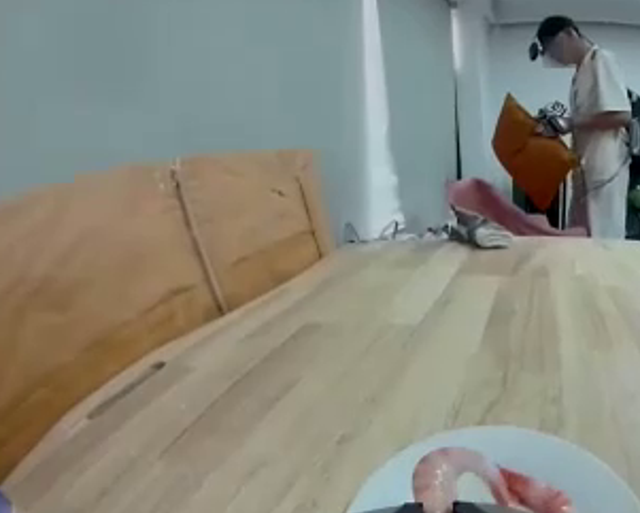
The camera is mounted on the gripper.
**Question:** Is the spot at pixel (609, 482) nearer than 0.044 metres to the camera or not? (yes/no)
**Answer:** No.

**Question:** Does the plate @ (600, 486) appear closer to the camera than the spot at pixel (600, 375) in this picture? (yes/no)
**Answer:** Yes.

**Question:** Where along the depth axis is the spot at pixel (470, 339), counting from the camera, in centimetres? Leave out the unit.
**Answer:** 28.5

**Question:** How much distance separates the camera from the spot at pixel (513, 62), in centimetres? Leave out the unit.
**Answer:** 336.0

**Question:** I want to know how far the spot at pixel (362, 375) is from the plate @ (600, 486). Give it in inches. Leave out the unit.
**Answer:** 8.4

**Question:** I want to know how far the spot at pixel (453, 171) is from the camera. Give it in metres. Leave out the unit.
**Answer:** 3.133

